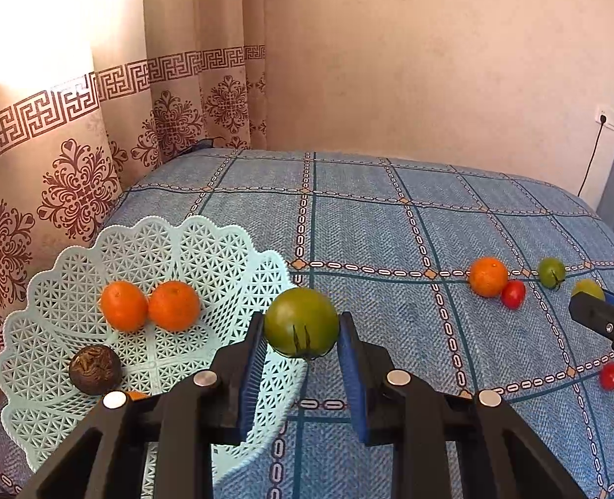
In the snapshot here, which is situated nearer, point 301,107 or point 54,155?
point 54,155

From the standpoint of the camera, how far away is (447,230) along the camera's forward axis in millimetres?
322

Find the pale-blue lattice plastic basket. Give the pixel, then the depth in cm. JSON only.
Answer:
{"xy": [57, 278], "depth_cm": 18.1}

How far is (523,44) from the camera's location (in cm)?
72.2

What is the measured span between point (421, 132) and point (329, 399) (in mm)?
1072

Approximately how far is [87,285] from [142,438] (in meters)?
0.198

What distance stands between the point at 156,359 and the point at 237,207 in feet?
0.635

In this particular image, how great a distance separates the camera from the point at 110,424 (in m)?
0.053

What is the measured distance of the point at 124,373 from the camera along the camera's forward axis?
17.3 centimetres

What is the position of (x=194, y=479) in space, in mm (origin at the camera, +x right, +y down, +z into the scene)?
(-21, 45, 43)

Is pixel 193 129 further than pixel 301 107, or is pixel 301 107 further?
pixel 301 107

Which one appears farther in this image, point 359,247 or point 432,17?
point 432,17

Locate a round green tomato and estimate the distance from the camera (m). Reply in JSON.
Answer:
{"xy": [302, 327], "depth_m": 0.103}

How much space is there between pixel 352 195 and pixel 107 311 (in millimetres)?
301

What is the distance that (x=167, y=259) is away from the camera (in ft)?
0.773

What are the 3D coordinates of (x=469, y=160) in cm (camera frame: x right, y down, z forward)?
(65.0, -34.9, 104.7)

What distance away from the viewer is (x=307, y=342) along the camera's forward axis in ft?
0.338

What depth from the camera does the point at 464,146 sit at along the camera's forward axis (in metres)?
1.017

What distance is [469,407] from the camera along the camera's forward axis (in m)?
0.066
